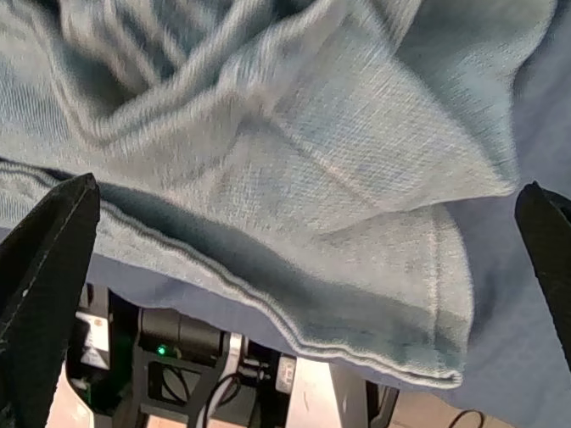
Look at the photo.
Query: For the log: distance between the spot at (x=568, y=277) and the spot at (x=5, y=280) (metres)? Just the number.
Result: 0.089
Query: Tell me how far it is between the spot at (x=6, y=278) and the spot at (x=478, y=44). Report lengths in metres. Just the number.
Result: 0.128
Query: Which is nearest the camera out of the spot at (x=112, y=235) and the spot at (x=568, y=277)?
Result: spot at (x=568, y=277)
Query: What's the depth of the spot at (x=486, y=47) in this frame (metres)? Just the number.
Result: 0.147
Query: closer one? the spot at (x=5, y=280) / the spot at (x=480, y=35)
Result: spot at (x=5, y=280)
